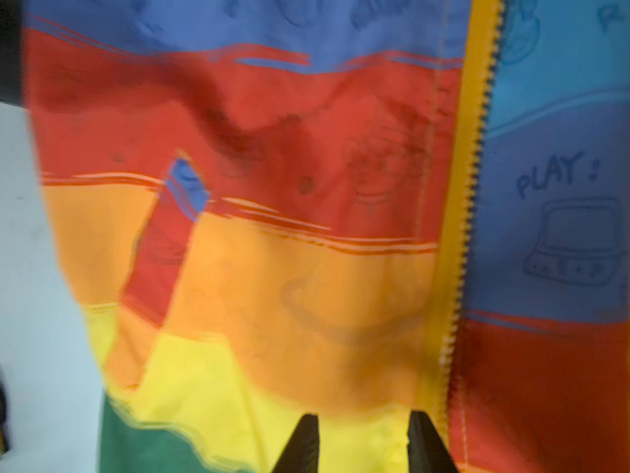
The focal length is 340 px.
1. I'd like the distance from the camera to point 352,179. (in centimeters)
About 10.8 cm.
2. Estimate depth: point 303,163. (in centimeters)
Around 11.6 cm.
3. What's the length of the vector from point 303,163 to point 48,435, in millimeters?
Estimated: 347 mm.
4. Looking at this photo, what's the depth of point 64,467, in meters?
0.304 m, roughly.
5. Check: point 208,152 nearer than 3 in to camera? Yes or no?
No
